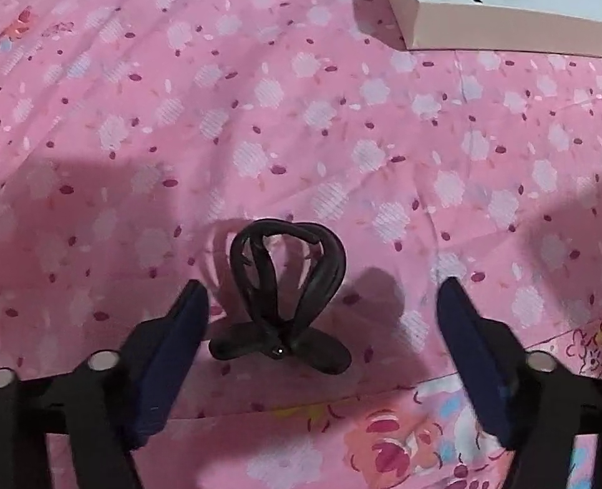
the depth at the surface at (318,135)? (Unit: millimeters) 168
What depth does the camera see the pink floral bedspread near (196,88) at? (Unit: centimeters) 17.8
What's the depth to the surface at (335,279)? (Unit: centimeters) 12.2
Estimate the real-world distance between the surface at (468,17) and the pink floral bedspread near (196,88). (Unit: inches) 5.7
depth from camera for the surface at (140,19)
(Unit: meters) 0.187
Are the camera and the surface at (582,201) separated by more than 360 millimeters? no
